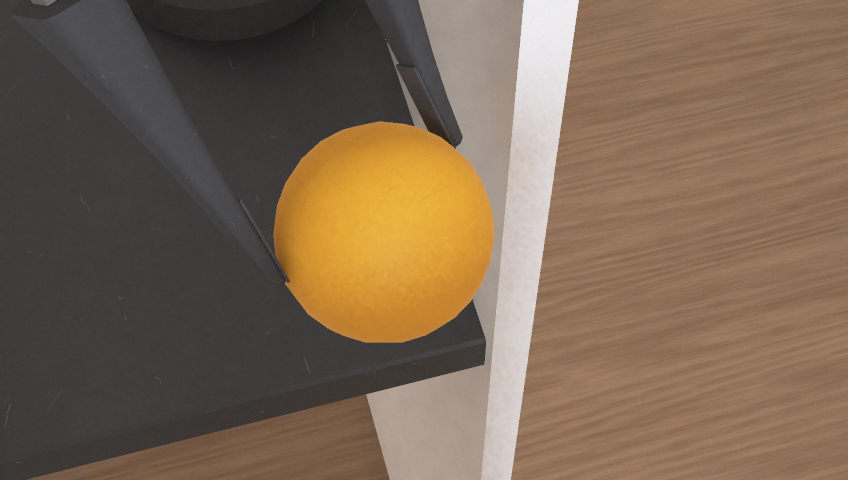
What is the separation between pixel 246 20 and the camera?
0.769m

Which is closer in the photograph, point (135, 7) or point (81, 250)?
point (81, 250)

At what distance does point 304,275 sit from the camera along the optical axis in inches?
17.29

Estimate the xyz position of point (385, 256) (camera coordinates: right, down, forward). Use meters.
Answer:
(-0.012, 0.005, 0.428)

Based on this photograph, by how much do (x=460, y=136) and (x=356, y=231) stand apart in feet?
0.221

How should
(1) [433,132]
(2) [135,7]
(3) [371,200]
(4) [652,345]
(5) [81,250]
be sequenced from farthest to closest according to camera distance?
(4) [652,345] → (2) [135,7] → (5) [81,250] → (1) [433,132] → (3) [371,200]

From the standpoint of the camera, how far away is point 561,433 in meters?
1.658

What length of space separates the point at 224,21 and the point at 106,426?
0.811ft

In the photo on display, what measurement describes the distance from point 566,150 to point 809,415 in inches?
19.50

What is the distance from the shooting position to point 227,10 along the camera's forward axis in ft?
2.489

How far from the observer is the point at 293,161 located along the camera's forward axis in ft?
2.431

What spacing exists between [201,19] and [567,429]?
1014mm

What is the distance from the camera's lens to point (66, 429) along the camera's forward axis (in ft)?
2.158

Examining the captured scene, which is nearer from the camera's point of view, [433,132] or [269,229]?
[433,132]

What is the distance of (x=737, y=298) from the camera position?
5.764ft

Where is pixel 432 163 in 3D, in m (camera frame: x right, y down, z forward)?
(0.003, -0.025, 0.439)

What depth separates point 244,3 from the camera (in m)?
0.759

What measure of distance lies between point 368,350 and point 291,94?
0.561 ft

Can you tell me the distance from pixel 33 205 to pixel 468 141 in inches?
10.45

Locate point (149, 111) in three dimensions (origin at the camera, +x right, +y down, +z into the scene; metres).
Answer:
(-0.082, -0.039, 0.399)

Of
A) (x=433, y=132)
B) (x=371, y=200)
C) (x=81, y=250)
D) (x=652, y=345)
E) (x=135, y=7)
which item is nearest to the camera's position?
(x=371, y=200)

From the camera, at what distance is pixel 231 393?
0.668m
